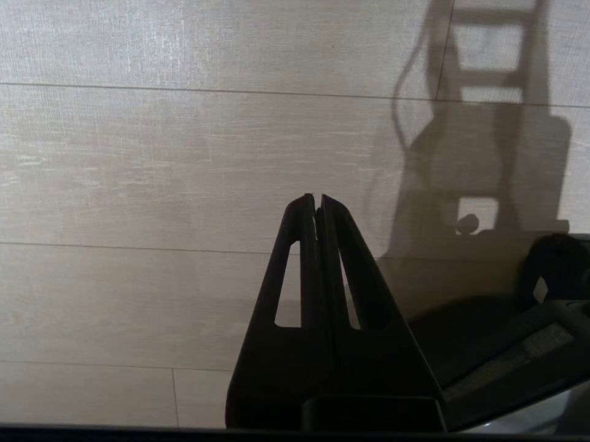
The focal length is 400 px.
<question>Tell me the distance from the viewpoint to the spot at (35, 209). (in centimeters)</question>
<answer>It's about 49 centimeters away.</answer>
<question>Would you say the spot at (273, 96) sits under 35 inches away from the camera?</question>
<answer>Yes.</answer>
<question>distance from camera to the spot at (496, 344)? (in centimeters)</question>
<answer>Its depth is about 35 centimeters.</answer>
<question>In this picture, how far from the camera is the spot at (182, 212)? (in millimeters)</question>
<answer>Close to 492 millimeters.</answer>
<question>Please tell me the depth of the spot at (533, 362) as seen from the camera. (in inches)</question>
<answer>Somewhere near 12 inches.</answer>
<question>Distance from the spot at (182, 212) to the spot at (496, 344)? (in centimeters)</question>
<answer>Close to 36 centimeters.</answer>
